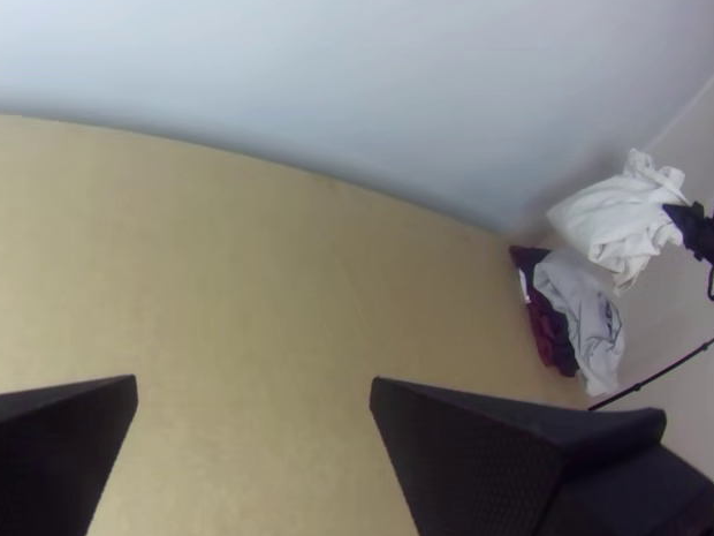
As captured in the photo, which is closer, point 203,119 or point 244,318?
point 244,318

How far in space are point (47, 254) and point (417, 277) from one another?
458 mm

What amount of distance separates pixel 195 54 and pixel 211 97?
76 mm

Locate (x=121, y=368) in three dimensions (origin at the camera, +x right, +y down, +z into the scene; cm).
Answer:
(-17.6, 7.7, 25.7)

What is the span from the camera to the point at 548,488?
0.163 ft

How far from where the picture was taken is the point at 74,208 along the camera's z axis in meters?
0.299

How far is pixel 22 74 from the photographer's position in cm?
34.8

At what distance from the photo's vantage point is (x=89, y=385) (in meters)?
0.071

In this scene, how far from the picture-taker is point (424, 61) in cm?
56.3

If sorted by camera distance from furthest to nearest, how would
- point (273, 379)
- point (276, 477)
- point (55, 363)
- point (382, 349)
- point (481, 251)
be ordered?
point (481, 251) > point (382, 349) > point (273, 379) > point (276, 477) > point (55, 363)

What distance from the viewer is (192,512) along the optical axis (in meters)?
0.232

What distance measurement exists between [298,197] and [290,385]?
0.822 ft

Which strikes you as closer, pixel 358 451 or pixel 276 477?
pixel 276 477

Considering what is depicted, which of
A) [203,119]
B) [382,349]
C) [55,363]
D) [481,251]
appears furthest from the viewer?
[481,251]

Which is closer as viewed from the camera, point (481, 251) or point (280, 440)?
point (280, 440)

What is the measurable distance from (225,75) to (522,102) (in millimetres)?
546

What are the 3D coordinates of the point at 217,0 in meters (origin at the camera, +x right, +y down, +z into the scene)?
(-0.149, -0.339, 0.393)

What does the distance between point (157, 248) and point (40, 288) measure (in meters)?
0.117

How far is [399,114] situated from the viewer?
0.645 m

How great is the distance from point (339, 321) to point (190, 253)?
0.171 meters

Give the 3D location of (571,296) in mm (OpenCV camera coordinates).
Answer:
(423, 48, 690)

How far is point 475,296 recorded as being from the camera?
0.641 meters

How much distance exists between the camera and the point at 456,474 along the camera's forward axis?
7.2 centimetres
